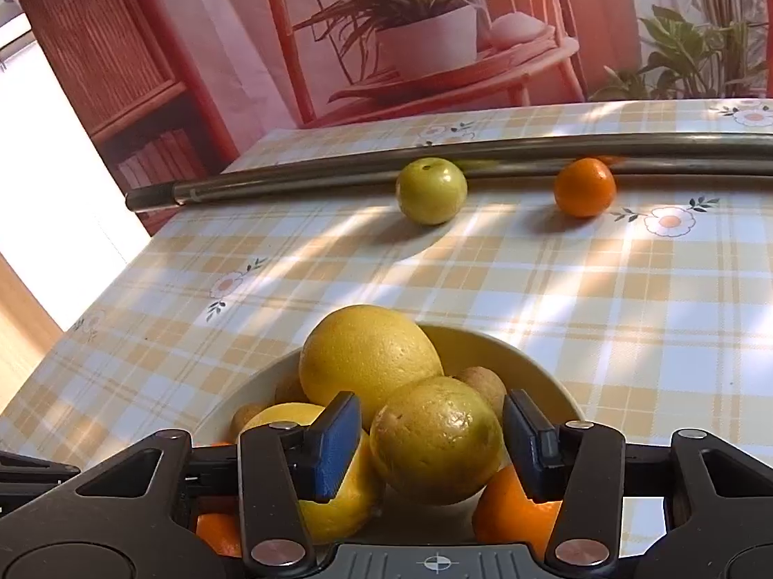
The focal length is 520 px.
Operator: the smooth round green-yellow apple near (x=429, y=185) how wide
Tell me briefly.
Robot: I'd put it at 1.8 inches.
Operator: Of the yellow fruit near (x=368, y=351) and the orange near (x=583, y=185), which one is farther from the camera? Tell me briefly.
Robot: Looks like the orange.
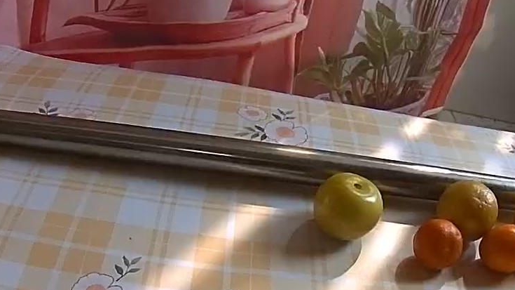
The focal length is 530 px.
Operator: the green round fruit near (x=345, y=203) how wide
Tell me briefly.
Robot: I'd put it at 1.8 inches.
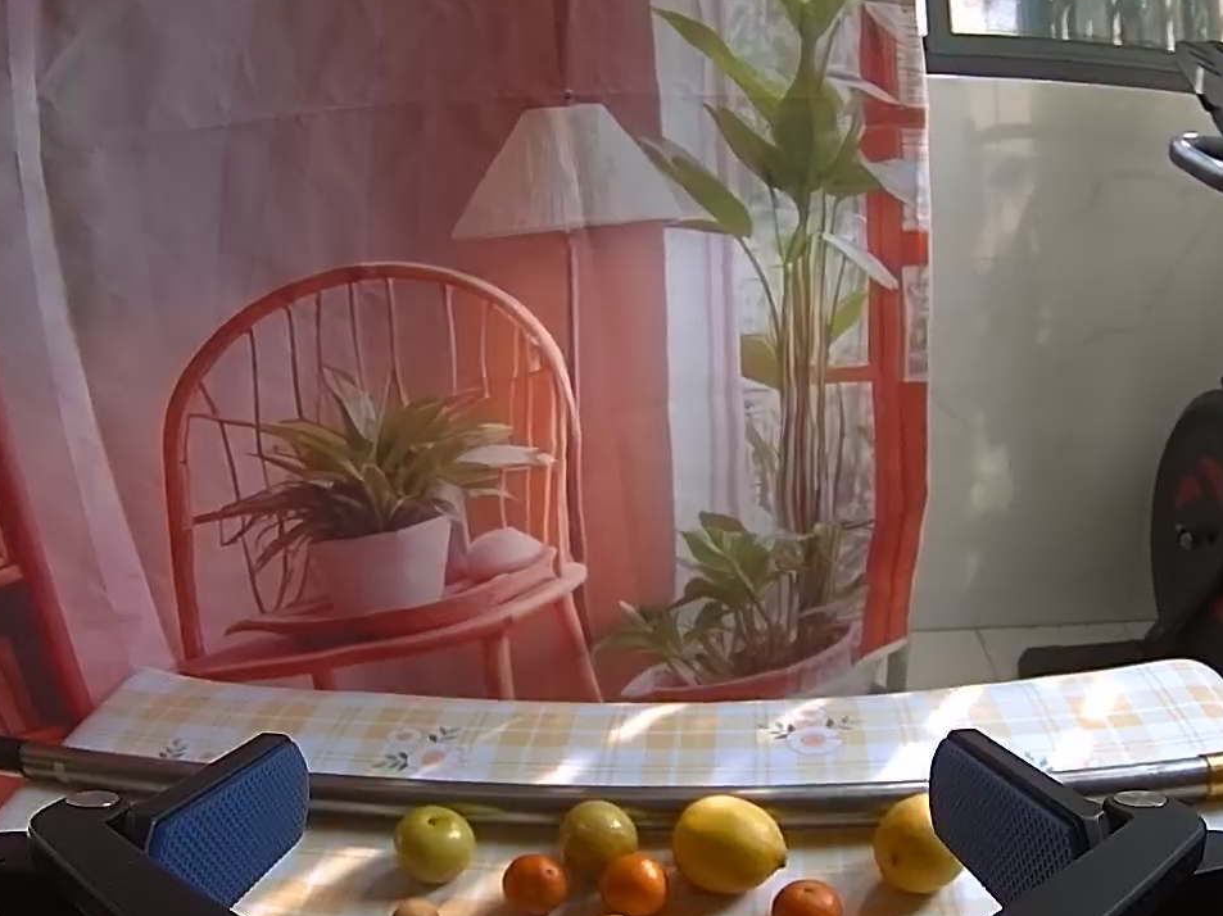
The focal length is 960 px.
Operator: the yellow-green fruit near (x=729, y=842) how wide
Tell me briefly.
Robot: I'd put it at 2.3 inches.
